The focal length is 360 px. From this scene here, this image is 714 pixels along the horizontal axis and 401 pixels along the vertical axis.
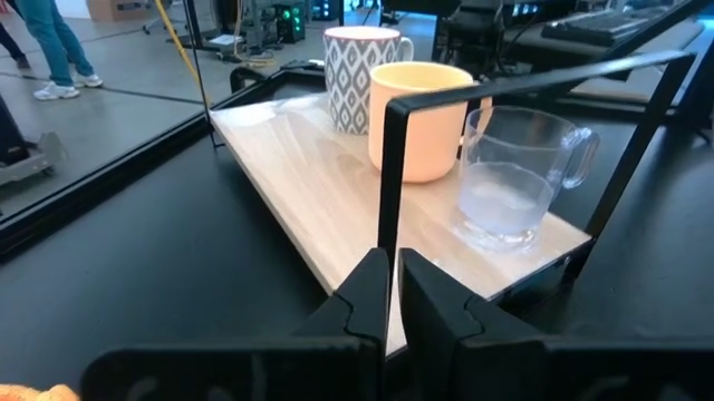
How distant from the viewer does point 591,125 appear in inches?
23.39

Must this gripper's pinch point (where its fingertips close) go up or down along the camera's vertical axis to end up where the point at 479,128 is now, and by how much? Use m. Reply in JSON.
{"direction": "up", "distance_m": 0.077}

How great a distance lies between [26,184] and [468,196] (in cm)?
264.0

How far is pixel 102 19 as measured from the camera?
18.098 feet

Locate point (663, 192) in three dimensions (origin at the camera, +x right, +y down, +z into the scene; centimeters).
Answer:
(36.0, -1.4, 42.5)

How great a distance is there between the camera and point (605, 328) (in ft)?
0.877

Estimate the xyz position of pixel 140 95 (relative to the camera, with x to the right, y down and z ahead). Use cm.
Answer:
(-202.3, -100.5, 329.5)

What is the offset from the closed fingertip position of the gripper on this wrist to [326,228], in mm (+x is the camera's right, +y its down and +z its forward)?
(-37, 1, 181)

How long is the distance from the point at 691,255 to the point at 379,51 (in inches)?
13.98

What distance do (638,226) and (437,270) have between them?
1.275ft

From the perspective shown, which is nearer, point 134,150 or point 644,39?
point 134,150

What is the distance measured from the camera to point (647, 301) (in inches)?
11.37

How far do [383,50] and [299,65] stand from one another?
47.2cm

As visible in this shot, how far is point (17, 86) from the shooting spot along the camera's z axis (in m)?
3.390

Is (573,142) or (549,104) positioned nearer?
(573,142)

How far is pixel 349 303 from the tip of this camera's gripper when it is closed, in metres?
0.041

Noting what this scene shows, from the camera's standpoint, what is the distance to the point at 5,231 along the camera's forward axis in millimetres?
323

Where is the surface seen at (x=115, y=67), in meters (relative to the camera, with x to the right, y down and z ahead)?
(-2.732, -1.533, 3.997)

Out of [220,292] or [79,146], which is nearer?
[220,292]

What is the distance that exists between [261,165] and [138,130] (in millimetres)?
2839

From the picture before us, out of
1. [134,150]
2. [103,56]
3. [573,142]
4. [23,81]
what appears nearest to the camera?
[573,142]

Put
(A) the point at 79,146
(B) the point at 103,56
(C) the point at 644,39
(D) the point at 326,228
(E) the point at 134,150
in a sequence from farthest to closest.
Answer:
(B) the point at 103,56 > (A) the point at 79,146 > (C) the point at 644,39 > (E) the point at 134,150 > (D) the point at 326,228

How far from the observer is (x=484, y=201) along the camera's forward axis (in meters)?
0.255

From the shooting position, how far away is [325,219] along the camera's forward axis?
0.977 feet

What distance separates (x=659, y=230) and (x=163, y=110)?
339.9 centimetres

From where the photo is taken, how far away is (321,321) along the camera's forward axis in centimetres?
6.3

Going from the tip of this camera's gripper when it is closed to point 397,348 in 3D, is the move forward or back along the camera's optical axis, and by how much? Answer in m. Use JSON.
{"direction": "forward", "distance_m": 0.104}
